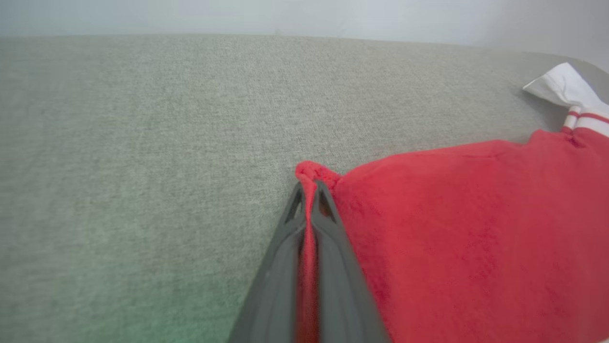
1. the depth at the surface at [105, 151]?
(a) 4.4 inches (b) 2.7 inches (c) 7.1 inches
(a) 4.4 inches
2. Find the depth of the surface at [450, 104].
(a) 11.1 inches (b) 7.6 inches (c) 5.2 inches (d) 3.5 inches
(b) 7.6 inches
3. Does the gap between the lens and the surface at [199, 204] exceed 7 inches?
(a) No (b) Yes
(a) No
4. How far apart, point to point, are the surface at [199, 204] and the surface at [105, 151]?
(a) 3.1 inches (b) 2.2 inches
(b) 2.2 inches
